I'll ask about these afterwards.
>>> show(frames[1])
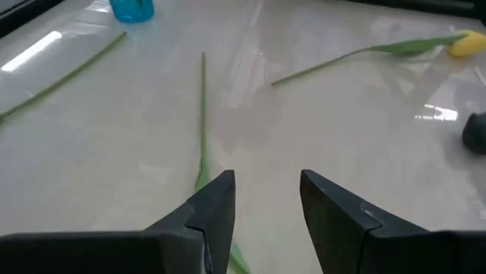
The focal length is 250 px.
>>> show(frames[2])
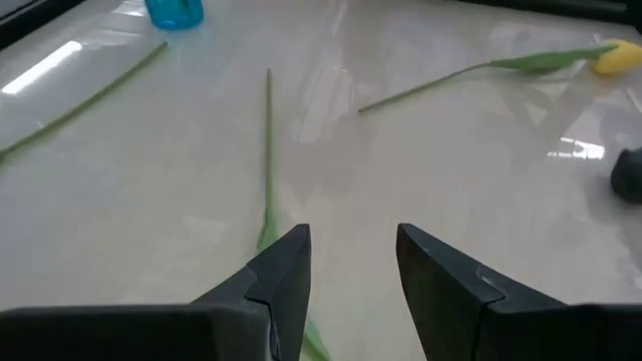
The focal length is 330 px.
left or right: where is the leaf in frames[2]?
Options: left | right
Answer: right
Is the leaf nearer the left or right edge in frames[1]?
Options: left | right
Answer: right
